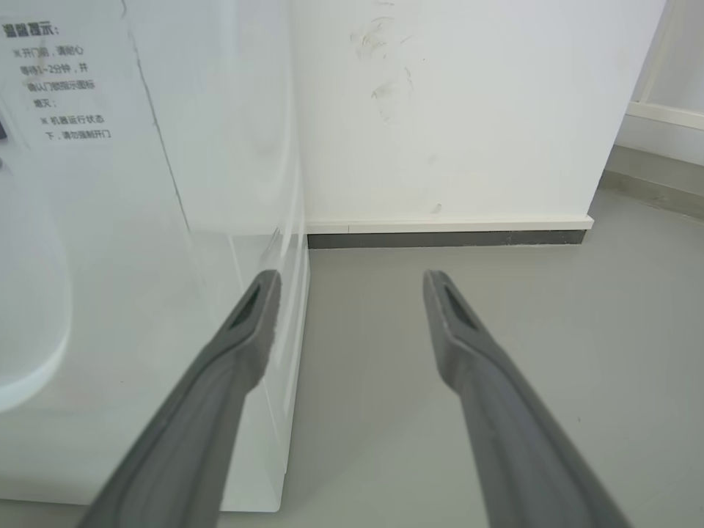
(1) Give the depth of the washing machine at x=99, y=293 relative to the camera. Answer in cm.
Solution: Estimated at 21.0 cm.
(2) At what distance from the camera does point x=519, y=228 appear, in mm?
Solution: About 866 mm.
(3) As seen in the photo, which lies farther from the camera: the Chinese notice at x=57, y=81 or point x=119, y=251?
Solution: I'd go with point x=119, y=251.
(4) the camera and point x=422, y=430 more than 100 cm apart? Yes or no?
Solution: no
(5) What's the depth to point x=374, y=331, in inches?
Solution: Roughly 27.3 in.
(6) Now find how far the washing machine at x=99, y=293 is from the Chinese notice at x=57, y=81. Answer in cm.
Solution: Roughly 12.0 cm.
